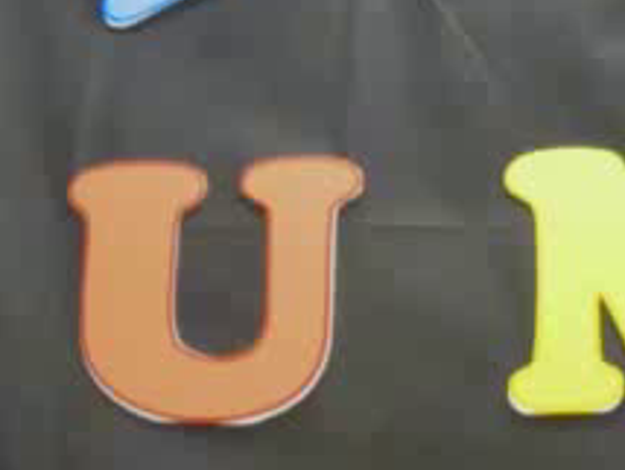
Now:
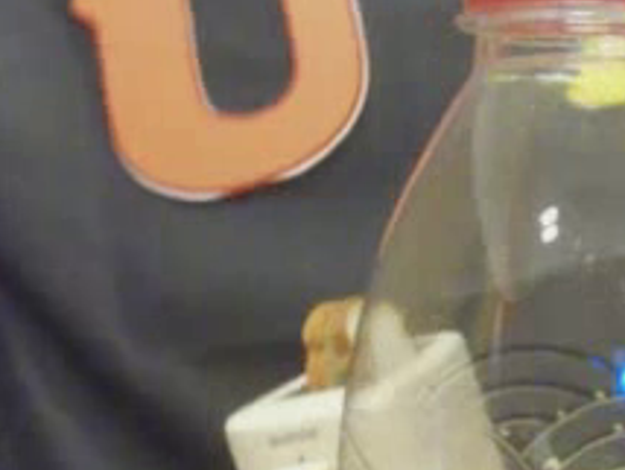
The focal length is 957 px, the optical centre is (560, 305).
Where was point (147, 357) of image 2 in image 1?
out of view
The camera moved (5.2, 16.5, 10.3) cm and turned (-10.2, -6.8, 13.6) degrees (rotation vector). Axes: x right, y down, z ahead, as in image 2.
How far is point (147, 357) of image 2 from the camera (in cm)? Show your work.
Same point in image 1: out of view, so can't triangulate
Estimated depth ≈ 86.5 cm
